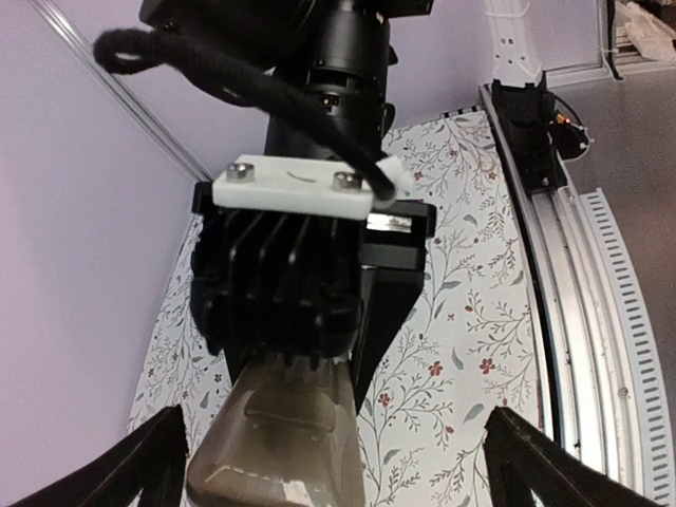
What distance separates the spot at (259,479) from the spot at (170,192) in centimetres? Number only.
87.2
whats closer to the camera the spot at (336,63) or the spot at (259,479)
spot at (259,479)
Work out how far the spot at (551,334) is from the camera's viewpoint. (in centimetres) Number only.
36.4
